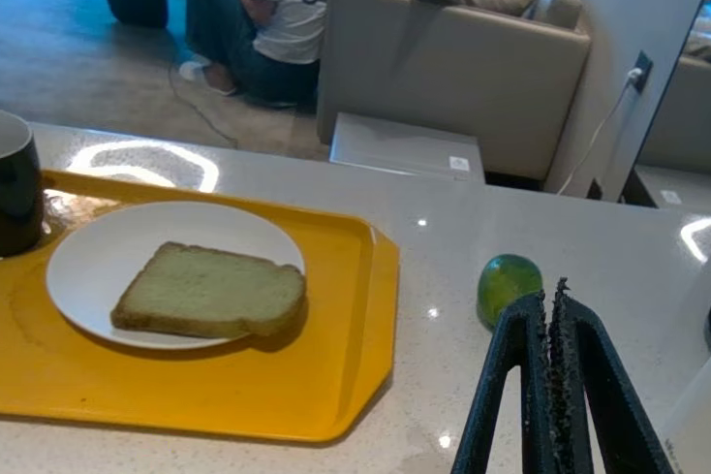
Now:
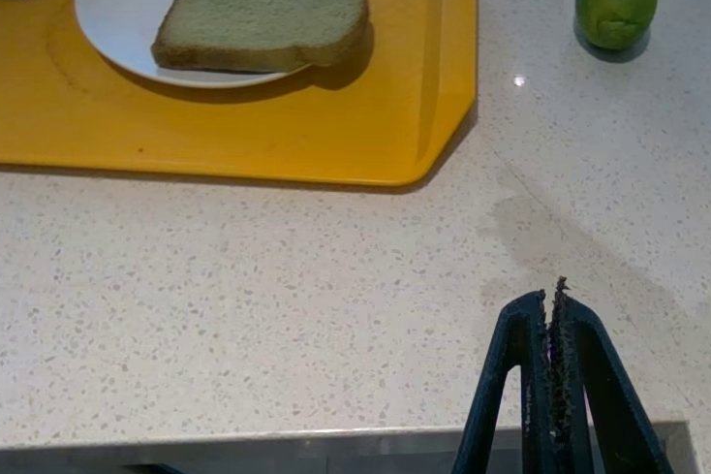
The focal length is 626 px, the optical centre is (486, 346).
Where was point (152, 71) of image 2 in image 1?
[107, 331]
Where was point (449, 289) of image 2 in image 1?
out of view
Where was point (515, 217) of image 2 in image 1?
[421, 471]
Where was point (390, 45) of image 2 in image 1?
[322, 316]
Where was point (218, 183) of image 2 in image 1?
[152, 433]
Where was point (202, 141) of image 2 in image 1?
[143, 393]
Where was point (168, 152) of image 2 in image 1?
[108, 403]
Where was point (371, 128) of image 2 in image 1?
[299, 387]
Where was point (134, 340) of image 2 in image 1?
out of view
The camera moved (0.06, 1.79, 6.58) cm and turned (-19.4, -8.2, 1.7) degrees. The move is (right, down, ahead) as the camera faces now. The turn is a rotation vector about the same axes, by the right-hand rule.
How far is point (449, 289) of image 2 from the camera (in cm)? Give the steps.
Same point in image 1: out of view, so can't triangulate
Depth by eye: about 38.4 cm
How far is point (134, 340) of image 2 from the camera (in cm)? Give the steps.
Same point in image 1: out of view, so can't triangulate
Depth by eye: about 34.8 cm
